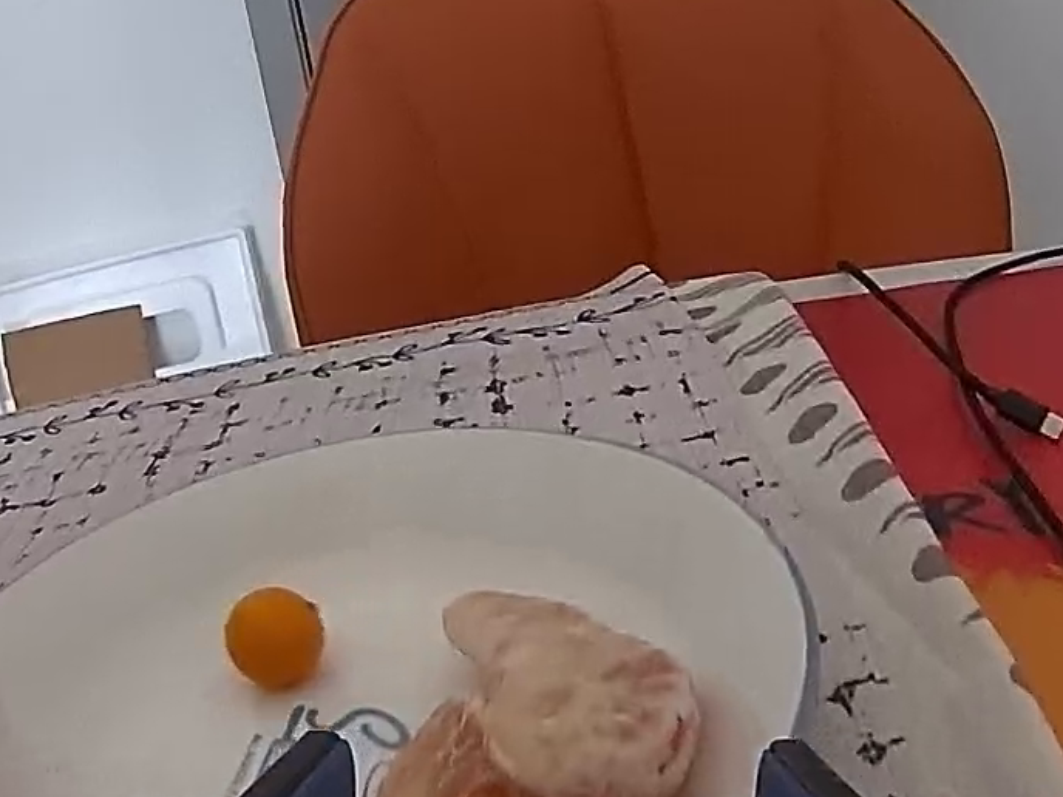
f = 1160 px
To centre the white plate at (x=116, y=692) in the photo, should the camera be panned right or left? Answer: left
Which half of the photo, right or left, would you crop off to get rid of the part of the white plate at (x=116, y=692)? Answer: left
